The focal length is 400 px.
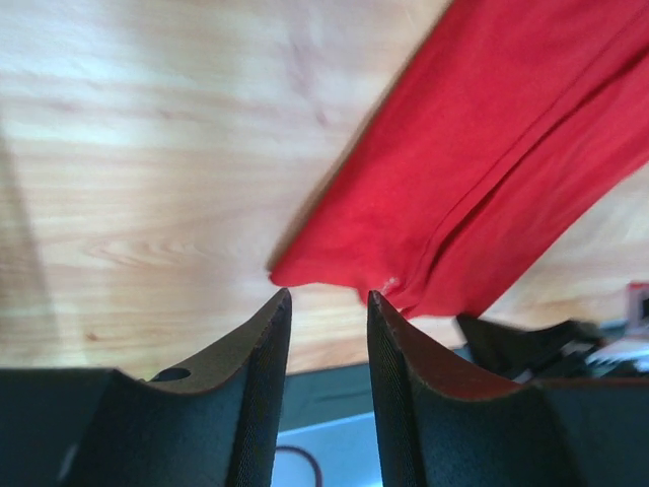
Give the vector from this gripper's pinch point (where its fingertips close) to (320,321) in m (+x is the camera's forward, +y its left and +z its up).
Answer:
(0.187, 0.008, -0.043)

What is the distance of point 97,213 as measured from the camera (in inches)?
8.02

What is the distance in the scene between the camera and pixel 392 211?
26.8cm

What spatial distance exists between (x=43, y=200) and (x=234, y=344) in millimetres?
159

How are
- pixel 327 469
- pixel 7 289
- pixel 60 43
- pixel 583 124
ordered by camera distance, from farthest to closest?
1. pixel 327 469
2. pixel 583 124
3. pixel 7 289
4. pixel 60 43

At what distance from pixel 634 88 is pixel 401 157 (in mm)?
168

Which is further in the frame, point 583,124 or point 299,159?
point 583,124

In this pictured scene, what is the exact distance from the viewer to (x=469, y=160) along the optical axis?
25.9 cm

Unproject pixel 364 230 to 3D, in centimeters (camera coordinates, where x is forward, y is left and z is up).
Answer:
(27.1, -2.3, 1.1)

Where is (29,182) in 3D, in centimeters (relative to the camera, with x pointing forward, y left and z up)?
(18.2, 14.0, 3.0)

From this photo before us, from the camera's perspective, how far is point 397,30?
189 mm

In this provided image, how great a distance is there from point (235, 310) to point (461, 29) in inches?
8.94

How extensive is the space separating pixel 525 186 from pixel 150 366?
0.32 meters

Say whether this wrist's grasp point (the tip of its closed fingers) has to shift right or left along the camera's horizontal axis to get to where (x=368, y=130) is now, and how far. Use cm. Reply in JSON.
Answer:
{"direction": "right", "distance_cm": 2.2}

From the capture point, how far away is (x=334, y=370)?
1.319ft

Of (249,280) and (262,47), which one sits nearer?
(262,47)

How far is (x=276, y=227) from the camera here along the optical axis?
0.818 ft

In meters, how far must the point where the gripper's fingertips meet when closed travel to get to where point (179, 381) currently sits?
0.09

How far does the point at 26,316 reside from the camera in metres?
0.23

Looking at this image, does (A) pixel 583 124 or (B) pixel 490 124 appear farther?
(A) pixel 583 124

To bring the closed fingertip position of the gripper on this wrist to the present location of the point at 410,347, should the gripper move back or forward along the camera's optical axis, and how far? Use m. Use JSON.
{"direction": "back", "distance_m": 0.056}

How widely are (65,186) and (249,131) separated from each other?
93 millimetres

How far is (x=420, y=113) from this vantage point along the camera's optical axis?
21.9 centimetres

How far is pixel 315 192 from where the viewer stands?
240mm

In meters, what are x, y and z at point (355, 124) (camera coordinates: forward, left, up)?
(0.217, -0.013, 0.067)

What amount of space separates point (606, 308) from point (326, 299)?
17.47 inches

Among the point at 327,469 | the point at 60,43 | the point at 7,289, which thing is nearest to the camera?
the point at 60,43
